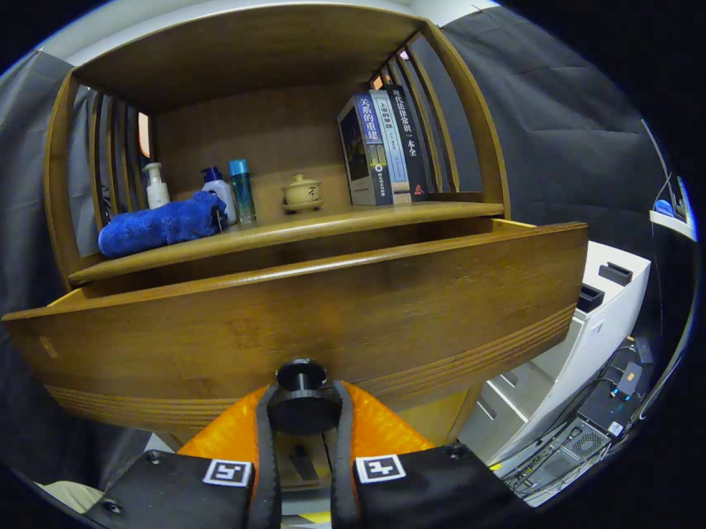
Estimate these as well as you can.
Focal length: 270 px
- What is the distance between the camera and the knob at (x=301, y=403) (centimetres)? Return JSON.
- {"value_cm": 10.7}
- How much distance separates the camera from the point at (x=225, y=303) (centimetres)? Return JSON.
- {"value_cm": 12.4}
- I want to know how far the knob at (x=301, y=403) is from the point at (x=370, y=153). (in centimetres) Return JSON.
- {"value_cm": 42.5}
